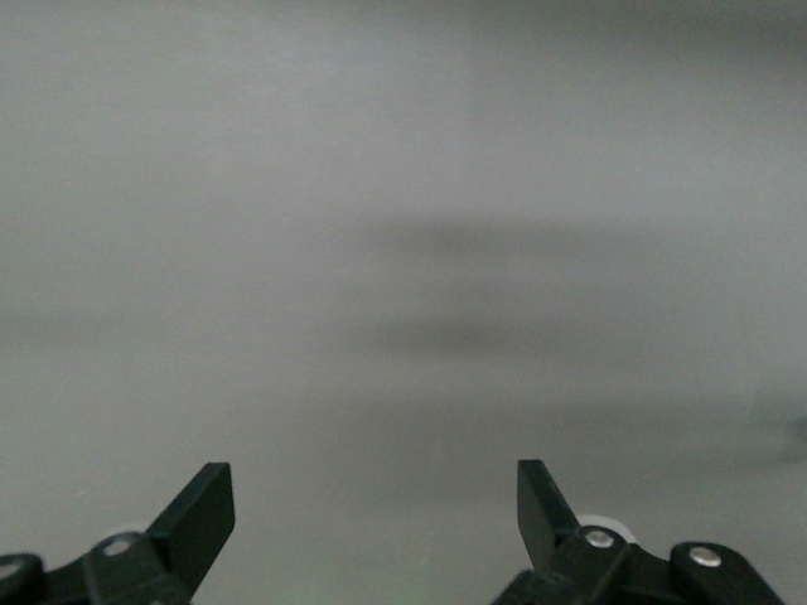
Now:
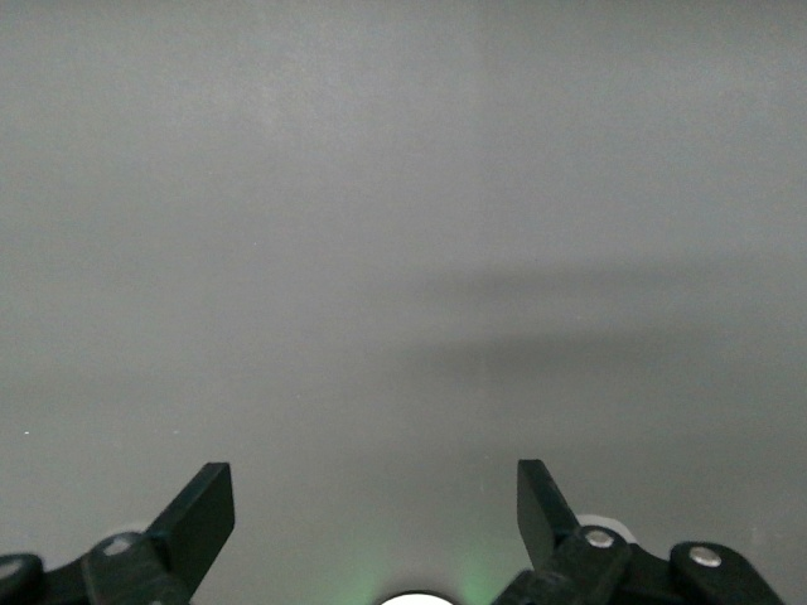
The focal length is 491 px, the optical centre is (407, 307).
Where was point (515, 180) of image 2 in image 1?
[494, 255]
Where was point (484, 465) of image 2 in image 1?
[431, 541]
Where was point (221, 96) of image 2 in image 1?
[159, 126]
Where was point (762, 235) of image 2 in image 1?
[739, 332]
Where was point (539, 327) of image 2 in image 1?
[503, 408]
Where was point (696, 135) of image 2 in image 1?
[689, 226]
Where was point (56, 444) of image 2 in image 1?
out of view
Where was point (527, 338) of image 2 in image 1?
[490, 419]
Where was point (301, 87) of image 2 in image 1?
[259, 127]
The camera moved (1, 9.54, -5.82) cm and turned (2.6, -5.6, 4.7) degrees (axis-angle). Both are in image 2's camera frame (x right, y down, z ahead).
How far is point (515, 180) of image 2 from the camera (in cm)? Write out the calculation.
In image 1: (494, 255)
Lens distortion: small
Without the rotation = (494, 255) rotated by (-2.6, 5.6, -4.7) degrees = (540, 267)
Parallax in y = 267 - 180 = 87 px
Pixels from centre = 267 - 307 = -40 px
Depth = (focal length * move down - pixels from centre * move ahead) / parallax = (491 * 9.54 - (-40) * (-5.82)) / 87 = (4684.14 - 232.8) / 87 = 4451.34 / 87 = 51.2 cm
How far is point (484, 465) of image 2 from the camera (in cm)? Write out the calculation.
In image 1: (431, 541)
Lens distortion: small
Without the rotation = (431, 541) rotated by (-2.6, 5.6, -4.7) degrees = (501, 567)
Parallax in y = 567 - 465 = 102 px
Pixels from centre = 567 - 307 = 260 px
Depth = (focal length * move down - pixels from centre * move ahead) / parallax = (491 * 9.54 - 260 * (-5.82)) / 102 = (4684.14 - (-1513.2)) / 102 = 6197.34 / 102 = 60.8 cm
